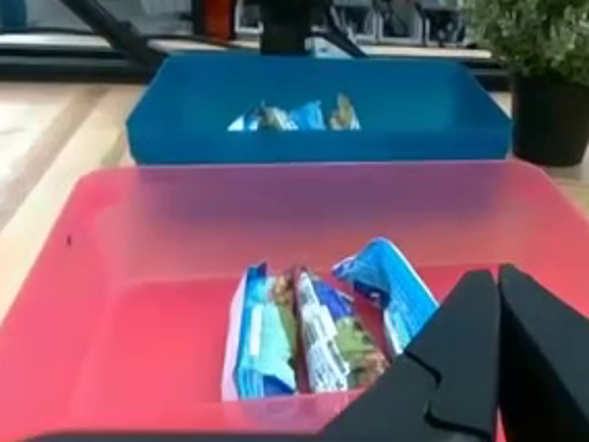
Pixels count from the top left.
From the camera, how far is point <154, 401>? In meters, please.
That's 0.317 meters.
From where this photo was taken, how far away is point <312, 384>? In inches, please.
It's 11.3 inches away.
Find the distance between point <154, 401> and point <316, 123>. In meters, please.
It comes to 0.292 meters.
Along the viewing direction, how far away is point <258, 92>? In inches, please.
It's about 22.7 inches away.
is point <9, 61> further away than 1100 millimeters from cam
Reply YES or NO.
NO.
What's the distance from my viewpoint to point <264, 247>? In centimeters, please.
I'd estimate 39.9 centimeters.
